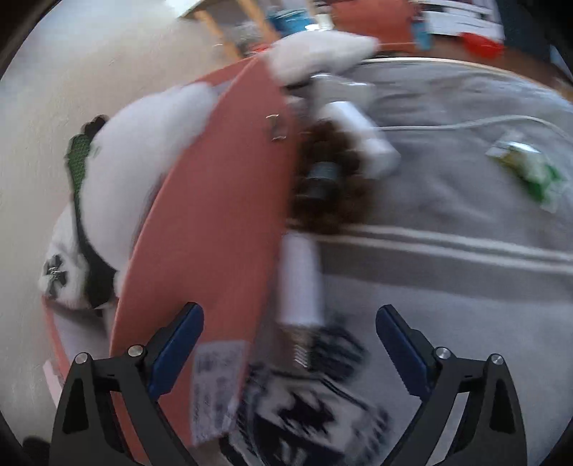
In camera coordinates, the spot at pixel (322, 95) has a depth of 17.9 cm.
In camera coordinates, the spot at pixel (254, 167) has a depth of 14.4 cm.
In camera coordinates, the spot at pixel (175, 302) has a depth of 9.7 cm.
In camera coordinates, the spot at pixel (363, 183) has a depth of 15.5 cm.
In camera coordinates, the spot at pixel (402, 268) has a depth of 12.2 cm.
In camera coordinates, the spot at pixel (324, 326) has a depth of 13.1 cm.
